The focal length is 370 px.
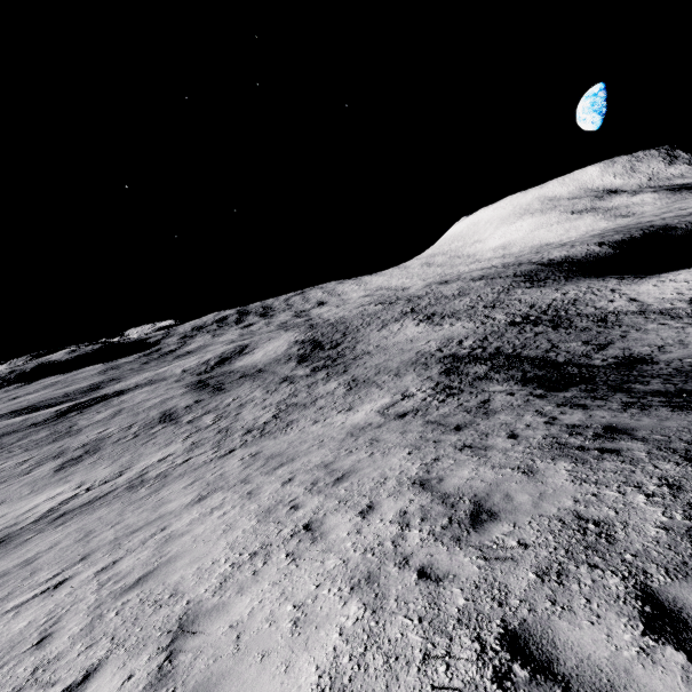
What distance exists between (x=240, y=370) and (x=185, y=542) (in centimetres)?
4733

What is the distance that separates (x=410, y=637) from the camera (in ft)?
10.4

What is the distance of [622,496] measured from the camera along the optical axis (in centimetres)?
448

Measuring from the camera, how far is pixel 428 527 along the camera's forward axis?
16.5ft

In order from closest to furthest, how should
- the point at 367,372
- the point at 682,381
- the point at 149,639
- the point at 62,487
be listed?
the point at 149,639 < the point at 682,381 < the point at 62,487 < the point at 367,372

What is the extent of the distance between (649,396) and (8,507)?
29.1 meters

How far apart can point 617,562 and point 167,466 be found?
19556 millimetres

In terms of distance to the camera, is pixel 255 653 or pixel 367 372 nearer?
pixel 255 653

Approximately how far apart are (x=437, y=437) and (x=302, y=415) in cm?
1305

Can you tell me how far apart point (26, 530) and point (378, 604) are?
56.9ft

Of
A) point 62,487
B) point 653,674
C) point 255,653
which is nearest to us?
point 653,674

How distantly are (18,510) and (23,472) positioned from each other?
1208 centimetres

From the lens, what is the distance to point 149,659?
4.21 metres

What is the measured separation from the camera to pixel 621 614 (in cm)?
281

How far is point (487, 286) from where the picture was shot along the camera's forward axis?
229 feet

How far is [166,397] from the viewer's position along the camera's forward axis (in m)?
44.6

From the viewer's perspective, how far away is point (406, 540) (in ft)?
15.9

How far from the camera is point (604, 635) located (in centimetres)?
268

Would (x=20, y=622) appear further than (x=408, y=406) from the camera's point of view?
No

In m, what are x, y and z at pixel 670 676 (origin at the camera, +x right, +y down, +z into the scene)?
(2.02, 2.06, 2.29)

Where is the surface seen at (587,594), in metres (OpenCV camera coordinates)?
(2.03, 2.09, 3.10)

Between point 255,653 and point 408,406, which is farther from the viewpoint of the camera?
point 408,406

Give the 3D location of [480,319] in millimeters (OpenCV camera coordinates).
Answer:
(16825, -3235, 45353)
